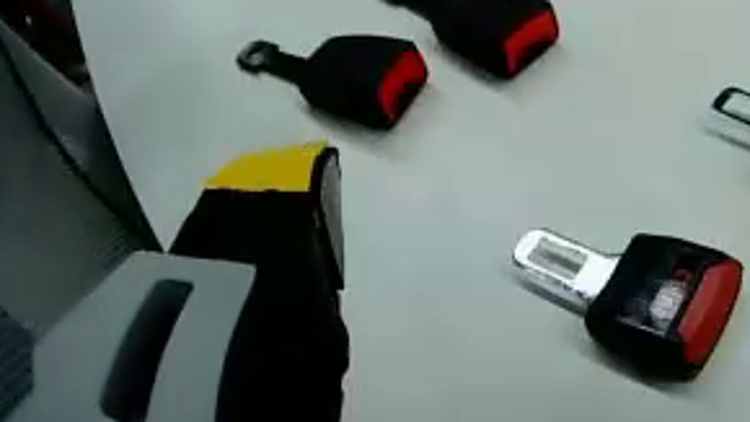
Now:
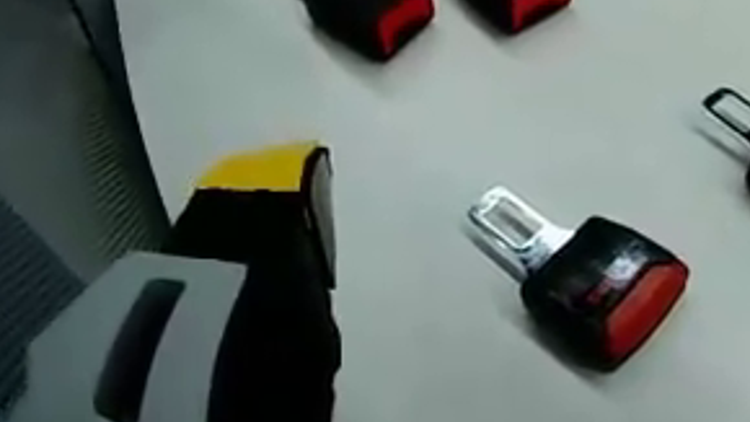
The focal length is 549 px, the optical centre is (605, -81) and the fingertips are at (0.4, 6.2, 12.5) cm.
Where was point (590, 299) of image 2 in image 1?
[657, 313]
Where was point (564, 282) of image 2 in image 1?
[629, 304]
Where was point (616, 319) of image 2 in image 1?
[687, 327]
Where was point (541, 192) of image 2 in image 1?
[578, 225]
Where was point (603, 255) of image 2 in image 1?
[659, 268]
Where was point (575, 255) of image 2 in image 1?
[631, 275]
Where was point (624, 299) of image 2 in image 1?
[689, 306]
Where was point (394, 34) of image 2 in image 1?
[394, 100]
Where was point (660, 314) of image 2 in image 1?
[726, 312]
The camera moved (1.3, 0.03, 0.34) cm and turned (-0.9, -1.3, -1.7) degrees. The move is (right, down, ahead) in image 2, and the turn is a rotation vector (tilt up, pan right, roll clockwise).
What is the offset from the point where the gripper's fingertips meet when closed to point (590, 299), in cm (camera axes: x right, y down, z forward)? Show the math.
Same point in image 1: (657, 313)
Lens distortion: too large to triangulate
Depth ~ 15.7 cm
Right of the camera ~ -0.5 cm
Down from the camera ~ 13.2 cm
Offset = (right, down, depth) - fingertips = (-0.5, 13.2, 15.7) - (0.4, 6.2, 12.5) = (-0.9, 7.0, 3.2) cm
Between the fingers? no
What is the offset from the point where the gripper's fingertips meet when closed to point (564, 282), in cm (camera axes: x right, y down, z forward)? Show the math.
Same point in image 1: (629, 304)
Lens distortion: too large to triangulate
Depth ~ 16.3 cm
Right of the camera ~ -1.4 cm
Down from the camera ~ 12.8 cm
Offset = (right, down, depth) - fingertips = (-1.4, 12.8, 16.3) - (0.4, 6.2, 12.5) = (-1.8, 6.6, 3.8) cm
Between the fingers? no
